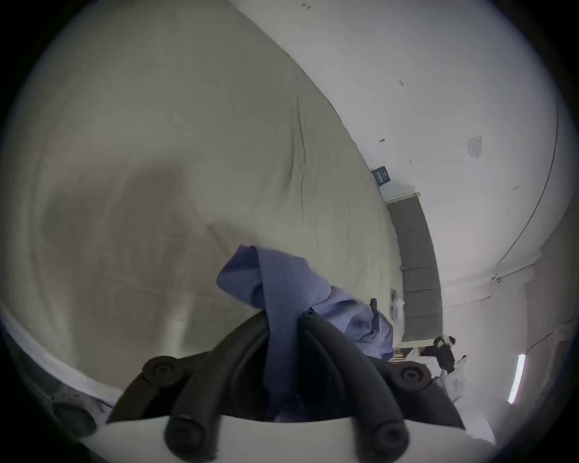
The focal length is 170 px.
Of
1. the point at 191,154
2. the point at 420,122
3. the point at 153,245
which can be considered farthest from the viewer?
the point at 420,122

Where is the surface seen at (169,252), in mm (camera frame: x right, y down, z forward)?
(-107, 18, 128)

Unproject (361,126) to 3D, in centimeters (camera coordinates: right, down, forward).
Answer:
(45.6, -68.1, 90.1)

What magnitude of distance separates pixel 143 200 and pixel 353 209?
54.2 centimetres

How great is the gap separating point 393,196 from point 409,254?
577 mm

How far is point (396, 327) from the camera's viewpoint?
736 mm

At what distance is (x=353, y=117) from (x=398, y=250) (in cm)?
94.3

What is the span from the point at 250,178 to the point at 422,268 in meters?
1.186

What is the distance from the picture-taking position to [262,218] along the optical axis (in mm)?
224

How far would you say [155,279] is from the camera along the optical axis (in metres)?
0.112

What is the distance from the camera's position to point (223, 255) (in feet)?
0.555

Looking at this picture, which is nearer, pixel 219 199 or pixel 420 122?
pixel 219 199

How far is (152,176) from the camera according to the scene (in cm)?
12.5

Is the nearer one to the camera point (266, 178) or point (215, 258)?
point (215, 258)

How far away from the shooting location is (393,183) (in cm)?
122.6

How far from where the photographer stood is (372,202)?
2.705 ft

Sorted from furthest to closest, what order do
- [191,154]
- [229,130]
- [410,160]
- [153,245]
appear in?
[410,160] > [229,130] > [191,154] > [153,245]

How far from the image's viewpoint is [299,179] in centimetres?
31.8

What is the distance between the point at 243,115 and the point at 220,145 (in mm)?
91

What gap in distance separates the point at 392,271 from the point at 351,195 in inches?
22.89

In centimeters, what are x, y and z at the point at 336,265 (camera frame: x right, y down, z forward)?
(9.9, 7.1, 35.3)

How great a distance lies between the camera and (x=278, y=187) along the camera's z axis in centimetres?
26.5

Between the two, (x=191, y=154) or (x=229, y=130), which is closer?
(x=191, y=154)
